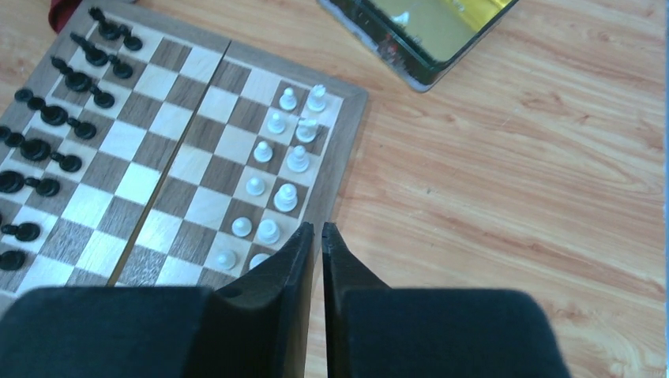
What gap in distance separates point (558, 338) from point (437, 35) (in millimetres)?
343

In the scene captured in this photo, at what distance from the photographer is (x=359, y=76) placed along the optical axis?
368mm

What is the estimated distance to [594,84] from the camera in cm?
41.0

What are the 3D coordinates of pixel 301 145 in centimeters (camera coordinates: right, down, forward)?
(-3.0, -4.0, 31.2)

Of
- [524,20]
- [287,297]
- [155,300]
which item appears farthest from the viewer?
[524,20]

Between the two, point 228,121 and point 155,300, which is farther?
point 228,121

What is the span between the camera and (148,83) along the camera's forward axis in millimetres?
305

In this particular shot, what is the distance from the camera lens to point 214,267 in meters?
0.275

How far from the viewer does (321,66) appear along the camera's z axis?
365mm

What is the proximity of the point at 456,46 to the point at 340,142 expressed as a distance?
0.196 metres

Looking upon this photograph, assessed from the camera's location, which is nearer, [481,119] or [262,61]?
[262,61]

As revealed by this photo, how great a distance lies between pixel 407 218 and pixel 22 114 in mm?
354

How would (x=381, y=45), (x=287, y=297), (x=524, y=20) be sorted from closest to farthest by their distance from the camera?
(x=287, y=297) < (x=381, y=45) < (x=524, y=20)

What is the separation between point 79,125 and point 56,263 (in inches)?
4.45

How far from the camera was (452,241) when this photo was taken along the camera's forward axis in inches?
13.24

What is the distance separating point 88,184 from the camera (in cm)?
27.7

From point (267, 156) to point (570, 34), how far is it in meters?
0.413

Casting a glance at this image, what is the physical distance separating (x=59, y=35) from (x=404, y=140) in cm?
34.0

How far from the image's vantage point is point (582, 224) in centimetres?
36.1

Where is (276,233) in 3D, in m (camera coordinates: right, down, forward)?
(-0.049, 0.037, 0.284)

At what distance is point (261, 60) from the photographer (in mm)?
327

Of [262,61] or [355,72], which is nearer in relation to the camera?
[262,61]

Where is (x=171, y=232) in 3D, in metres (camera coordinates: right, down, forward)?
(-0.134, 0.036, 0.276)
